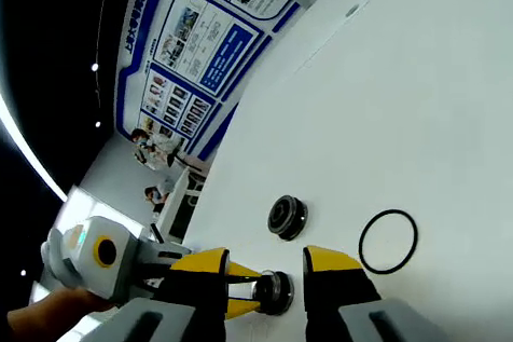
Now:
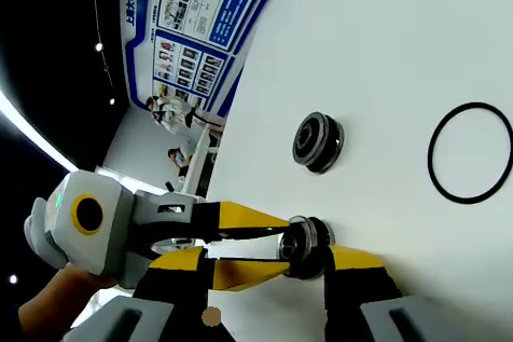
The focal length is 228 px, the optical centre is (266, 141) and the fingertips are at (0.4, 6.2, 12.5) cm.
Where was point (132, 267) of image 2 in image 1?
[136, 296]
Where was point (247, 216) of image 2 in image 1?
[232, 268]
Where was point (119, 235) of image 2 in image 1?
[125, 270]
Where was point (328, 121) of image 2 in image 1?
[296, 203]
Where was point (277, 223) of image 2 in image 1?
[252, 274]
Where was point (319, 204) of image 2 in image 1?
[285, 263]
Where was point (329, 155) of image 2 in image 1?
[295, 229]
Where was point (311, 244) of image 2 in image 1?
[276, 291]
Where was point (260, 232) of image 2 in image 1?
[239, 279]
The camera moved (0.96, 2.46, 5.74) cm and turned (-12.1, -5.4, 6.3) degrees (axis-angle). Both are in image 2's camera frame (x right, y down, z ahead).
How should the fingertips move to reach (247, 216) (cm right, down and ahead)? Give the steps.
Same point in image 1: (232, 268)
Lens distortion: too large to triangulate
Estimated depth ≈ 14.4 cm
Right of the camera ≈ -1.2 cm
Down from the camera ≈ 4.9 cm
From the fingertips = (right, down, depth) − fingertips = (-1.2, 4.9, 14.4) − (0.4, 6.2, 12.5) = (-1.6, -1.3, 1.9) cm
Is that point where the fingertips would close? no
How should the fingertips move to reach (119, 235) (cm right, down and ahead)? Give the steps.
Same point in image 1: (125, 270)
Lens distortion: large, but it mostly cancels out here
Without the rotation = (125, 270) rotated by (12.1, 5.4, -6.3) degrees = (174, 219)
Shift in x = 174 − 119 = 55 px
Pixels from centre = 174 − 266 = -92 px
Depth = (focal length × move right − pixels from centre × move ahead) / shift = (228 × 0.96 − (-92) × 5.74) / 55 = (218.88 − (-528.08)) / 55 = 746.96 / 55 = 13.6 cm
Right of the camera ≈ -11.2 cm
Down from the camera ≈ 7.1 cm
From the fingertips = (right, down, depth) − fingertips = (-11.2, 7.1, 13.6) − (0.4, 6.2, 12.5) = (-11.6, 0.9, 1.1) cm
Is that point where the fingertips would close? no
